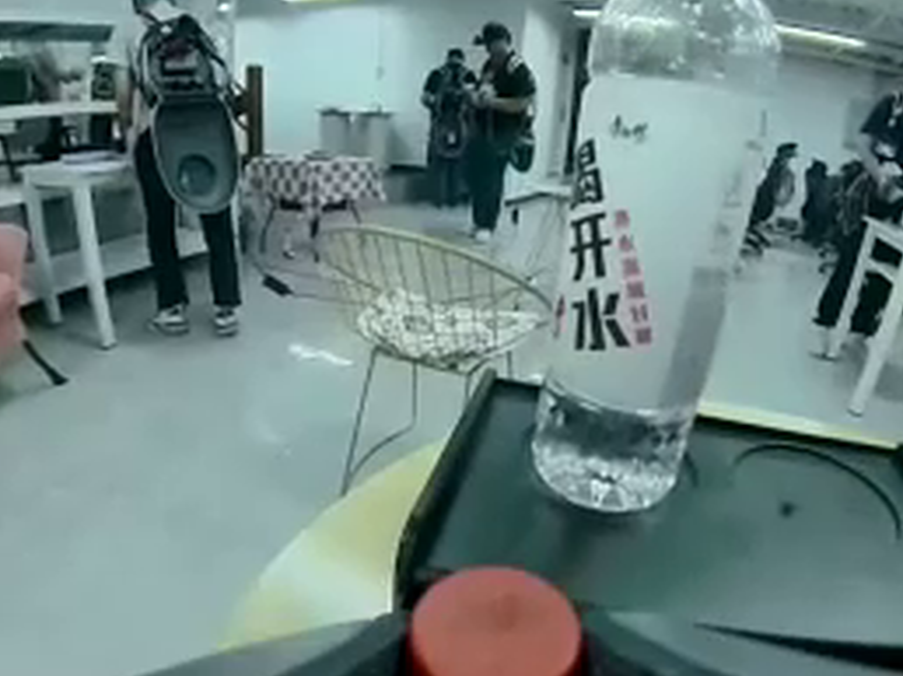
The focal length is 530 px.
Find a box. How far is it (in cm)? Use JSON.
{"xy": [817, 555], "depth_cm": 18.4}
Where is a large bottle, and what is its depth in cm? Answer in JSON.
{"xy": [645, 236], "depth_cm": 15.8}
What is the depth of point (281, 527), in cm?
128.4
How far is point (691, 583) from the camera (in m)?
0.171
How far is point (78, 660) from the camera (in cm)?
85.0
